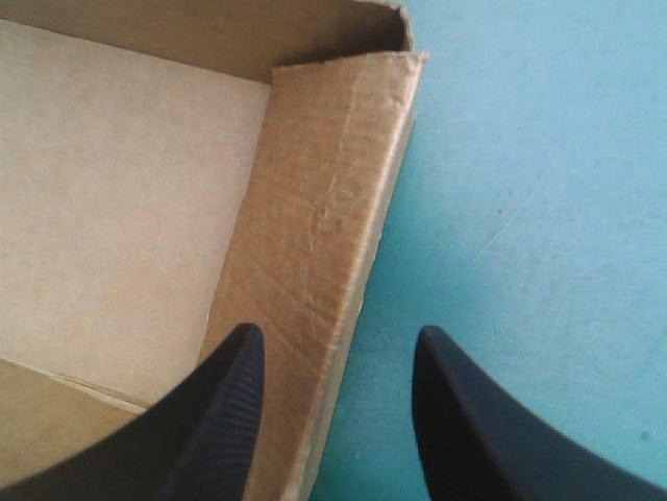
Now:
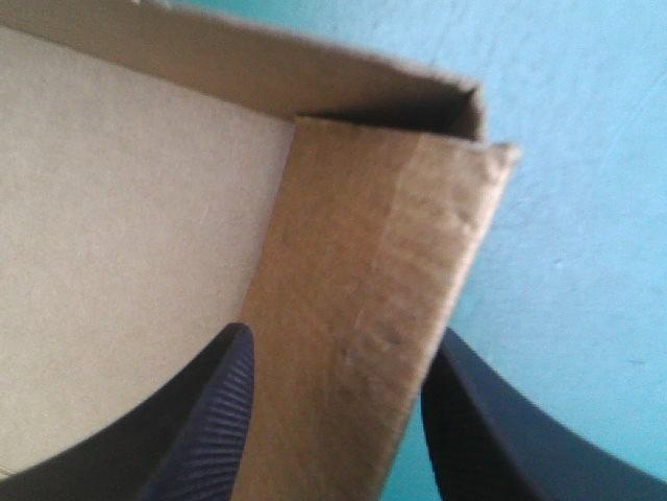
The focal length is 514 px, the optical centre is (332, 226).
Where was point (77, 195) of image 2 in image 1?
[48, 303]
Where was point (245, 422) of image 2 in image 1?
on the gripper
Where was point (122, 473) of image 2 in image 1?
on the gripper
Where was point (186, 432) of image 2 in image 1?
on the gripper
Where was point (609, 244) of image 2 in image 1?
hidden
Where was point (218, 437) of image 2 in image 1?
on the gripper
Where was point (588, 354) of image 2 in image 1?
hidden
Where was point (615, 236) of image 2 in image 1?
hidden
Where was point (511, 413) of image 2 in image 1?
on the gripper
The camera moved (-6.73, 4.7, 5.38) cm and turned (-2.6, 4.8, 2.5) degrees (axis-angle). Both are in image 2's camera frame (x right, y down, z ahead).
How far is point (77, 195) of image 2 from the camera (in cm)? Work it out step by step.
Match in image 1: (48, 303)
Lens distortion: small
With the camera's turn undone = (48, 303) rotated by (2.6, -4.8, -2.5) degrees = (-6, 296)
Shift in y = 296 - 195 = 101 px
Pixels from centre = 296 - 226 = 70 px
Depth = (focal length × move down - pixels from centre × move ahead) / shift = (514 × 4.7 - 70 × 5.38) / 101 = (2415.8 - 376.6) / 101 = 2039.2 / 101 = 20.2 cm
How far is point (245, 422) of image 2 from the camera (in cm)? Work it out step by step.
Match in image 1: it moves with the camera, so can't triangulate
Estimated depth ≈ 11.2 cm
